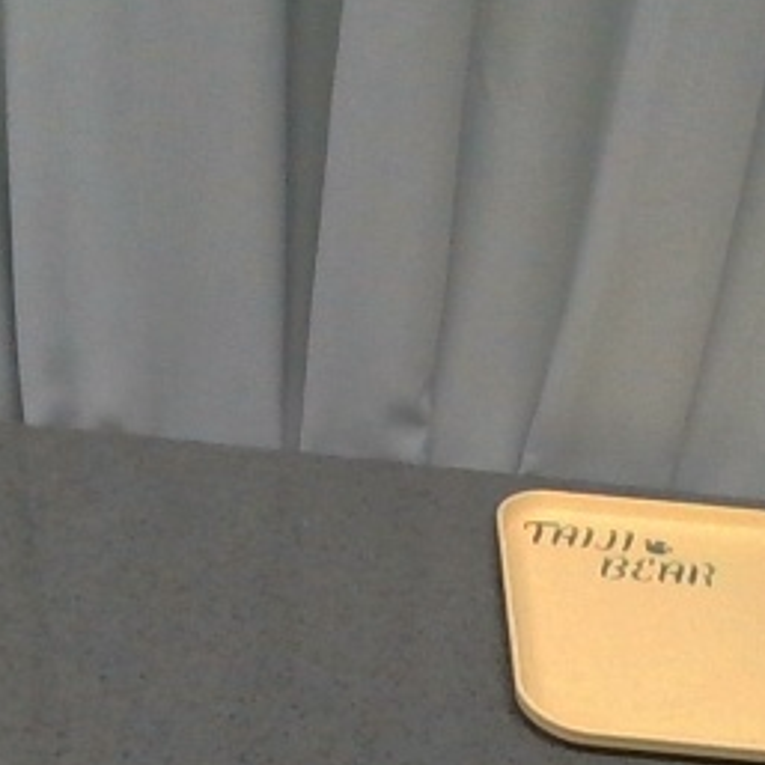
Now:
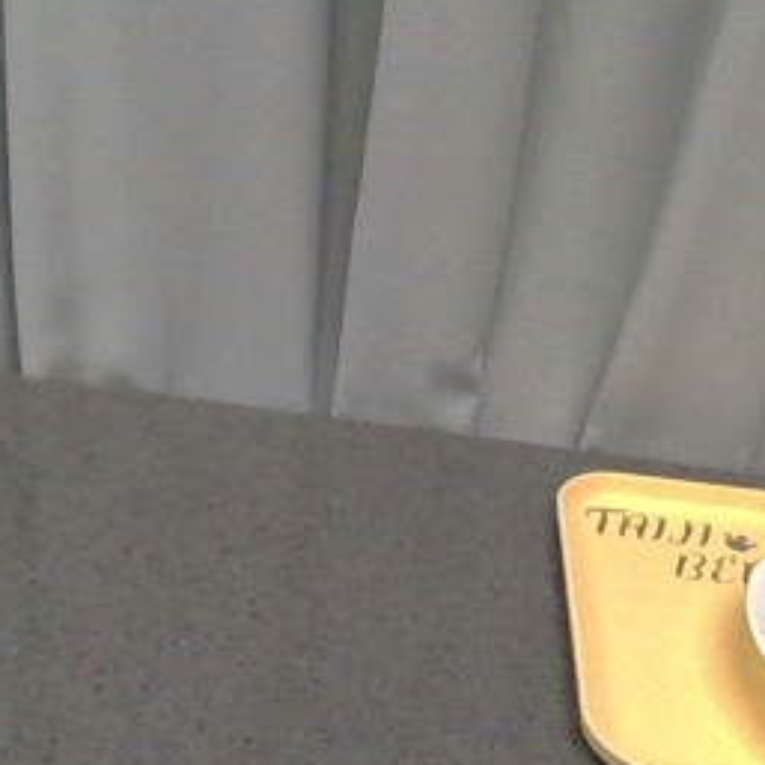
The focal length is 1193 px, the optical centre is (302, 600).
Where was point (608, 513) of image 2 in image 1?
[543, 526]
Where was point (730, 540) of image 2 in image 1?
[649, 545]
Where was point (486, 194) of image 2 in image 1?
[426, 254]
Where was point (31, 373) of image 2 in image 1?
[33, 422]
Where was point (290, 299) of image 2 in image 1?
[260, 348]
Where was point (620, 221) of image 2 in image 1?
[543, 273]
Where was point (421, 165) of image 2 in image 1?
[369, 230]
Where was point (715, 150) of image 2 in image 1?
[619, 211]
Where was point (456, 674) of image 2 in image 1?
[410, 660]
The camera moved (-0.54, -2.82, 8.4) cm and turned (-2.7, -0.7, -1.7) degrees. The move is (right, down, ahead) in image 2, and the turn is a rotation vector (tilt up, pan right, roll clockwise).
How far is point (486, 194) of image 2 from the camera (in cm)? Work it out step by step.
In image 1: (426, 254)
Lens distortion: small
Corrected for the turn = (426, 254) rotated by (2.7, 0.7, 1.7) degrees = (454, 196)
Shift in x = 454 - 486 = -32 px
Pixels from centre = 454 - 302 = 152 px
Depth = (focal length × move right - pixels from centre × move ahead) / shift = (1193 × (-0.54) - 152 × 8.4) / (-32) = (-644.22 - 1276.8) / (-32) = -1921.02 / (-32) = 60.0 cm
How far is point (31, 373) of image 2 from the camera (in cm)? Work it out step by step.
In image 1: (33, 422)
Lens distortion: small
Corrected for the turn = (33, 422) rotated by (2.7, 0.7, 1.7) degrees = (52, 357)
Shift in x = 52 - 31 = 21 px
Pixels from centre = 52 - 302 = -250 px
Depth = (focal length × move right - pixels from centre × move ahead) / shift = (1193 × (-0.54) - (-250) × 8.4) / 21 = (-644.22 - (-2100)) / 21 = 1455.78 / 21 = 69.3 cm
